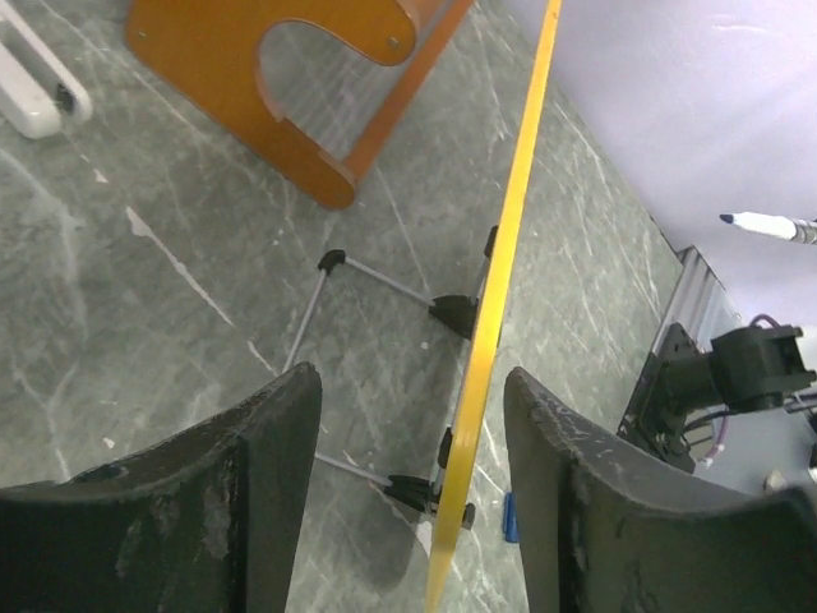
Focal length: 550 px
1. what is distance of the marker to the camera
(Unit: millimetres) Number only.
241
2. Measure the sideways offset of the marker from the jaws. (Unit: millimetres) Number only. Count left as positive.
-166
